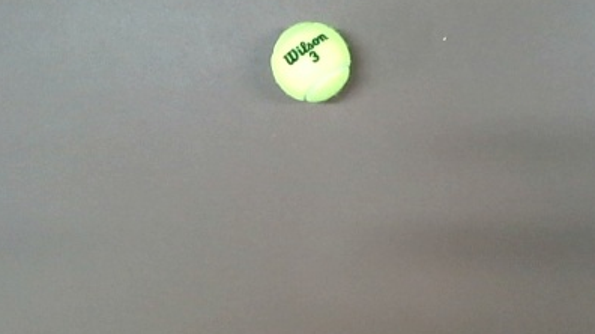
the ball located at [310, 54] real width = 7 centimeters
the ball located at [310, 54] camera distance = 48 centimeters
